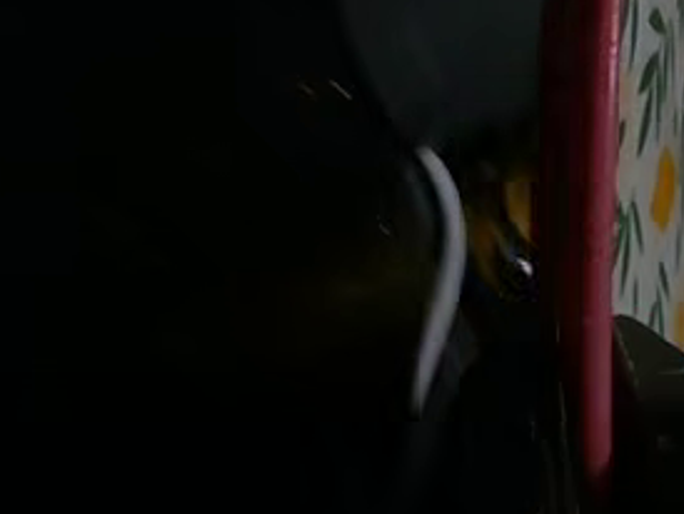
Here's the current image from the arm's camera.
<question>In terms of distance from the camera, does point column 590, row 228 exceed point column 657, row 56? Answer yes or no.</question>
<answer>No</answer>
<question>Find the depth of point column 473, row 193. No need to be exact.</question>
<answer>58 centimetres</answer>
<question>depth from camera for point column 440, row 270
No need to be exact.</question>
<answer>53 centimetres</answer>
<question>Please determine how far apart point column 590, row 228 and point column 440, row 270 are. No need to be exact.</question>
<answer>44 centimetres</answer>
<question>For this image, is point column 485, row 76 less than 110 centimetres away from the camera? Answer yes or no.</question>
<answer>Yes</answer>
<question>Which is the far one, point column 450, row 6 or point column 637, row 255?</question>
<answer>Point column 450, row 6</answer>
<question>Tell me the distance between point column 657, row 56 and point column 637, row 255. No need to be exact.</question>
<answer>3 centimetres</answer>
